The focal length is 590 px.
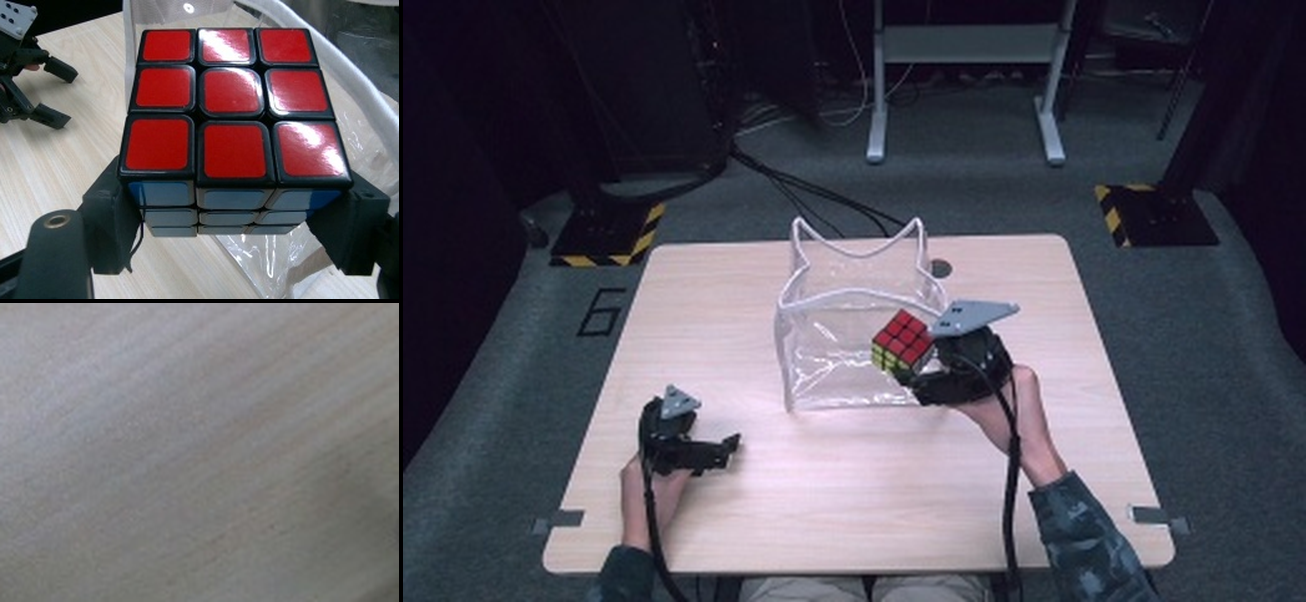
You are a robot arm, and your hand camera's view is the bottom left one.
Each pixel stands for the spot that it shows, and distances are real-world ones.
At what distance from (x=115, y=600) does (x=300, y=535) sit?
0.110ft

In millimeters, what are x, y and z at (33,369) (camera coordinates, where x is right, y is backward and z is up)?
(-32, -110, 16)

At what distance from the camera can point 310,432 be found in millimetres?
114

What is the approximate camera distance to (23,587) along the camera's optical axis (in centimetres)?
9.6

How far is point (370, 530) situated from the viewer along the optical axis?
0.11 m

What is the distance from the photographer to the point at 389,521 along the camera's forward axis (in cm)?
11.1

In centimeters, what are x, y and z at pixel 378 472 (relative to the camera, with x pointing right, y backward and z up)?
(3.1, -11.4, -0.3)

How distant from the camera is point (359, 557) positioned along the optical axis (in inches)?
4.23

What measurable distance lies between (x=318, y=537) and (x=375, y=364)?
0.123 ft

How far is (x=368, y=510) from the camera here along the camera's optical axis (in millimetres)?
111

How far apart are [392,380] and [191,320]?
40 mm

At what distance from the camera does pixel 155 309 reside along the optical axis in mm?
119

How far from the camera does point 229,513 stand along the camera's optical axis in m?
0.11

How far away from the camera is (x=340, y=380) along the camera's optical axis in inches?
4.69

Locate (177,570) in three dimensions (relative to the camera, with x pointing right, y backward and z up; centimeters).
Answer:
(-0.4, -10.1, -1.9)

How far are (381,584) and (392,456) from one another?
23 millimetres

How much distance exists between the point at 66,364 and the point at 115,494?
28 mm
